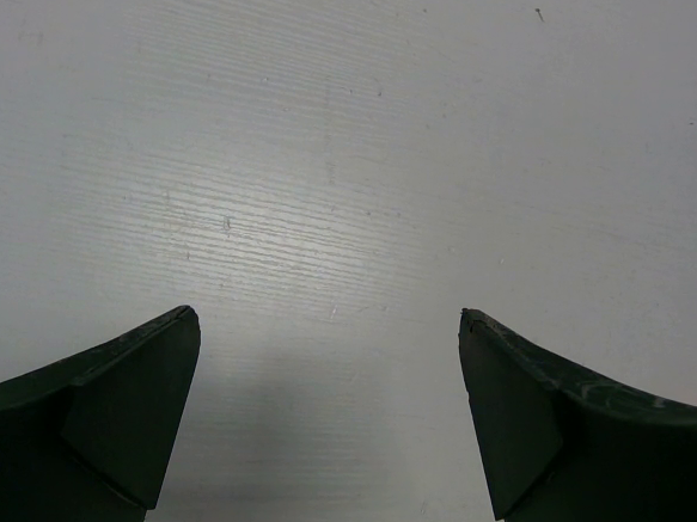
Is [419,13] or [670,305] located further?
[670,305]

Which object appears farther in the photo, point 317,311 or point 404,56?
point 404,56

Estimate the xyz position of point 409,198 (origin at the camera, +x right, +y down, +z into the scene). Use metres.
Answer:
(0.036, -0.037, 0.279)

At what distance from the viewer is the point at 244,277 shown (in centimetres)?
24.5

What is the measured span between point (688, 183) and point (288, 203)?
0.305 meters

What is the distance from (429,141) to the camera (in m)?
0.288

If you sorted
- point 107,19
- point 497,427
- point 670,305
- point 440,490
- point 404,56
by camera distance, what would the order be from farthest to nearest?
point 670,305 > point 404,56 > point 440,490 > point 107,19 > point 497,427

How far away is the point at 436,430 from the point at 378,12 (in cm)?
25.2

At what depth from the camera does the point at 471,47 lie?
1.002ft

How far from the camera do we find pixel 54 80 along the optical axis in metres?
0.227

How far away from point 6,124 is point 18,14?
5.6cm

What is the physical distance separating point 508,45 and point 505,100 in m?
0.040

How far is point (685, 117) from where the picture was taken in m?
0.360

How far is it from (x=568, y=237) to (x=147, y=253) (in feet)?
0.851

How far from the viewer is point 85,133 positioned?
0.229 metres

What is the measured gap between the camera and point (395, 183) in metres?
0.278

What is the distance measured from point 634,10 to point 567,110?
0.368 feet

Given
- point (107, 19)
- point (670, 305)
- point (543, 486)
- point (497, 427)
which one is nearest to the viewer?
point (543, 486)

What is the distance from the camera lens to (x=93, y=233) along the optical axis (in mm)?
225

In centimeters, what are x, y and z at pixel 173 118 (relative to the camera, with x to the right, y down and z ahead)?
(-9.1, -7.4, 24.3)

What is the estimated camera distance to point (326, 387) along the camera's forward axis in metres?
0.252

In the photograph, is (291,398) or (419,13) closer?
(291,398)

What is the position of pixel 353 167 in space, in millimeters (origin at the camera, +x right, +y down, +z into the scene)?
(3, -53, 270)
